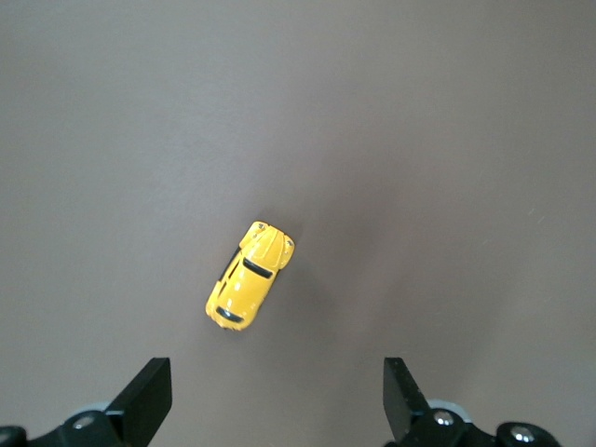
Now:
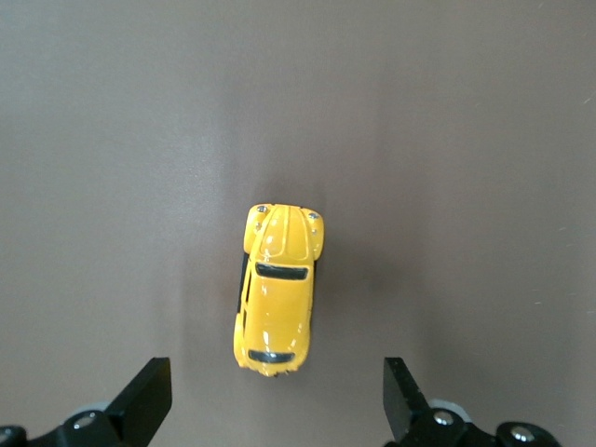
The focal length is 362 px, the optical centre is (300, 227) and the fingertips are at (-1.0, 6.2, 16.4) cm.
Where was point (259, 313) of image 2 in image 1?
[233, 287]
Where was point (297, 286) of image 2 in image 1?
[262, 281]
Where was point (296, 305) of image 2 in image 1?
[256, 292]
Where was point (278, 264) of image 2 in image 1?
[256, 263]
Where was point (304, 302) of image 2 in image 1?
[262, 292]
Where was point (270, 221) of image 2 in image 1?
[263, 235]
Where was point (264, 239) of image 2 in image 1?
[255, 244]
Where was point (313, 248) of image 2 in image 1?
[281, 261]
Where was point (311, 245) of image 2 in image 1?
[281, 259]
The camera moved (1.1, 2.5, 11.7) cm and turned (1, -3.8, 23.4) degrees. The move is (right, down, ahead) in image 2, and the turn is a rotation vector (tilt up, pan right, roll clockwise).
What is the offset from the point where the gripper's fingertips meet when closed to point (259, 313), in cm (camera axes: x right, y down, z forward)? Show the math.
In image 1: (233, 287)
Lens distortion: small
Corrected for the turn = (233, 287) rotated by (-1, 3.8, -23.4) degrees = (287, 310)
Parallax in x = 287 - 259 = 28 px
Pixels from centre = 287 - 300 = -13 px
Depth = (focal length * move right - pixels from centre * move ahead) / parallax = (362 * 1.1 - (-13) * 11.7) / 28 = (398.2 - (-152.1)) / 28 = 550.3 / 28 = 19.7 cm
Right of the camera = (x - centre x) * depth / focal length = (259 - 300) * 19.7 / 362 = -2.2 cm
Down from the camera = (y - centre y) * depth / focal length = (313 - 227) * 19.7 / 362 = 4.7 cm
From the fingertips = (right, down, depth) - fingertips = (-2.2, 4.7, 19.7) - (-1.0, 6.2, 16.4) = (-1.2, -1.5, 3.3) cm
Between the fingers? no
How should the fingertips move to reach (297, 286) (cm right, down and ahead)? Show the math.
In image 1: (262, 281)
Lens distortion: small
Corrected for the turn = (262, 281) rotated by (-1, 3.8, -23.4) degrees = (311, 293)
Parallax in x = 311 - 297 = 14 px
Pixels from centre = 311 - 300 = 11 px
Depth = (focal length * move right - pixels from centre * move ahead) / parallax = (362 * 1.1 - 11 * 11.7) / 14 = (398.2 - 128.7) / 14 = 269.5 / 14 = 19.2 cm
Right of the camera = (x - centre x) * depth / focal length = (297 - 300) * 19.2 / 362 = -0.2 cm
Down from the camera = (y - centre y) * depth / focal length = (286 - 227) * 19.2 / 362 = 3.1 cm
From the fingertips = (right, down, depth) - fingertips = (-0.2, 3.1, 19.2) - (-1.0, 6.2, 16.4) = (0.8, -3.1, 2.8) cm
Between the fingers? no
